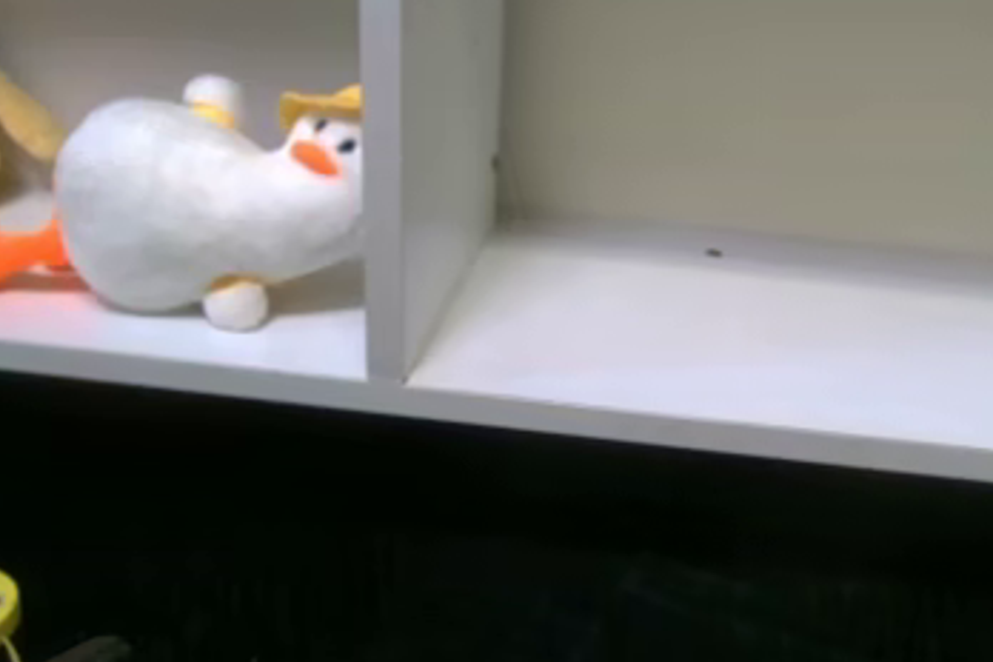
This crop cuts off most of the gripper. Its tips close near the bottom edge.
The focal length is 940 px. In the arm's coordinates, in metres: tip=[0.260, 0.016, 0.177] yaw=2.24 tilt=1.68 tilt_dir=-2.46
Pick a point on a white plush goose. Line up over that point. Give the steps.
White plush goose: pixel (189, 195)
Where the gripper would land: below the image
Offset right in the image ≈ -0.150 m
Offset up in the image ≈ 0.217 m
Image right, in the arm's axes = (cos(yaw), sin(yaw)) = (cos(2.24), sin(2.24)) = (-0.620, 0.784)
Image up, in the arm's axes = (-sin(yaw), cos(yaw)) = (-0.784, -0.620)
Move = offset right · image right + offset up · image up = -0.150 · (-0.620, 0.784) + 0.217 · (-0.784, -0.620) = (-0.077, -0.252) m
Goal = tip + move = (0.260, 0.016) + (-0.077, -0.252) = (0.183, -0.236) m
Length of the move = √((-0.077)² + (-0.252)²) = 0.264 m
Lined up already (within 0.02 m)? 0.264 ≥ 0.02, so no
